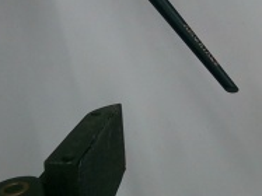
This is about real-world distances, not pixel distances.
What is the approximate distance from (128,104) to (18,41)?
8.0 cm

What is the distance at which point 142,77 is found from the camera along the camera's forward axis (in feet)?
0.737

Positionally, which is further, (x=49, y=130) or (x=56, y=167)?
(x=49, y=130)

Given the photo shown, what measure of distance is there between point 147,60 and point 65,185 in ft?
0.556

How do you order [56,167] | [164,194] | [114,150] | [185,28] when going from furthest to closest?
[164,194] > [185,28] > [114,150] > [56,167]

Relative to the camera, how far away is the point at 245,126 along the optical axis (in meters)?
0.230

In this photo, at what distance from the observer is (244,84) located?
246 mm

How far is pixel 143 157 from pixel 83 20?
10.8 centimetres

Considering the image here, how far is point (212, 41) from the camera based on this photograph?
25.6cm

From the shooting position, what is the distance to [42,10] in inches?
8.93

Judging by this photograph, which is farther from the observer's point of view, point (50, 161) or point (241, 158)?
point (241, 158)

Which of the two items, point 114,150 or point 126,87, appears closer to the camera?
point 114,150

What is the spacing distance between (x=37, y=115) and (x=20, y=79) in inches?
1.01

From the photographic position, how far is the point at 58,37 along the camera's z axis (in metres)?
0.221

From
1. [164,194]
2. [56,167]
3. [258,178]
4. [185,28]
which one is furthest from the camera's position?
[258,178]

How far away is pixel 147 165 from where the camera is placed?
0.199 meters

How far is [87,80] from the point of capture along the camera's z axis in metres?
0.213

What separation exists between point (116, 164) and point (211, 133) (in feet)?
0.457

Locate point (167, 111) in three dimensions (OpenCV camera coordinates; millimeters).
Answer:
(27, 10, 218)

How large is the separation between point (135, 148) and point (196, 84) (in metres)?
0.073

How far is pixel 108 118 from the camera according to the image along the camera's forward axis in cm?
9.2

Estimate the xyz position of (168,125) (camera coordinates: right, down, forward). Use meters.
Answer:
(0.027, 0.019, 0.214)

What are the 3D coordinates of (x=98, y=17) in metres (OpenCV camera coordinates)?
(-0.022, -0.060, 0.237)
